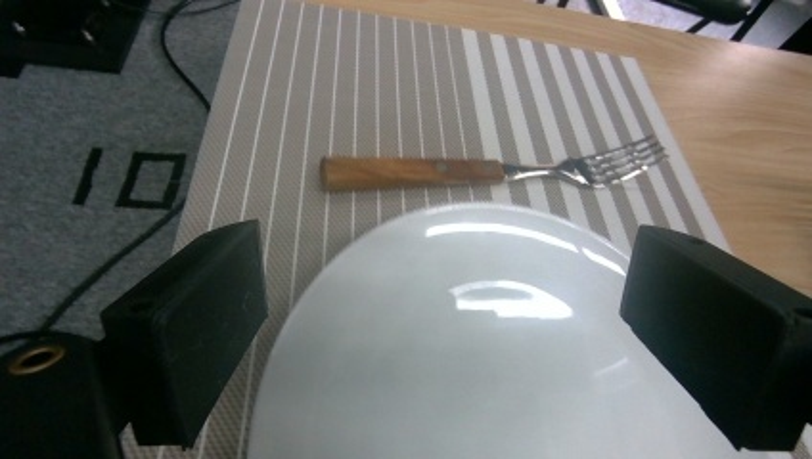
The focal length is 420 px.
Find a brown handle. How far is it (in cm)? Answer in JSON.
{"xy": [347, 173], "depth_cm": 20.2}
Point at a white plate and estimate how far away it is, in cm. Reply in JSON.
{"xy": [458, 350], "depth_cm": 17.6}
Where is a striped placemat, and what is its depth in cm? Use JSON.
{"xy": [347, 81], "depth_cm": 25.3}
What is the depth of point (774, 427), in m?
0.065
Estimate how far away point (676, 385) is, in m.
0.184
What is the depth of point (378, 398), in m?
0.159
